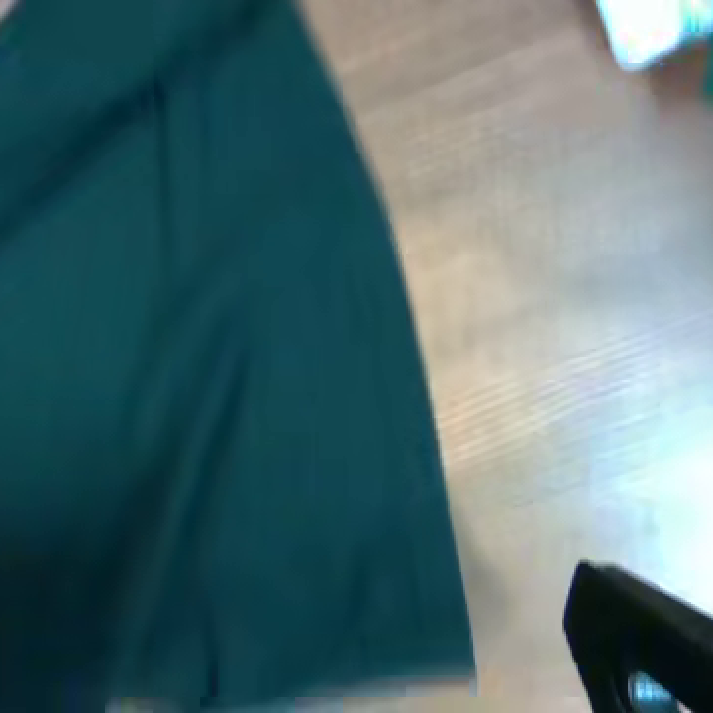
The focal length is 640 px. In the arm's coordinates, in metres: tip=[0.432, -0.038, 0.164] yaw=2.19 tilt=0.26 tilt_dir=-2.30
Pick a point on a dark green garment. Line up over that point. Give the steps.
Dark green garment: at (30, 339)
Spot straight below the gripper: (299, 368)
Error right in the image ≈ -0.113 m
Error up in the image ≈ 0.010 m
Image right, in the arm's axes = (cos(yaw), sin(yaw)) = (cos(2.19), sin(2.19)) = (-0.580, 0.814)
Image up, in the arm's axes = (-sin(yaw), cos(yaw)) = (-0.814, -0.580)
Move = error right × image right + error up × image up = -0.113 × (-0.580, 0.814) + 0.010 × (-0.814, -0.580) = (0.057, -0.098) m
Goal = tip + move = (0.432, -0.038) + (0.057, -0.098) = (0.489, -0.136) m
Length of the move = √(0.057² + (-0.098)²) = 0.113 m
Lined up to begin with (within 0.02 m)? 0.113 ≥ 0.02, so no
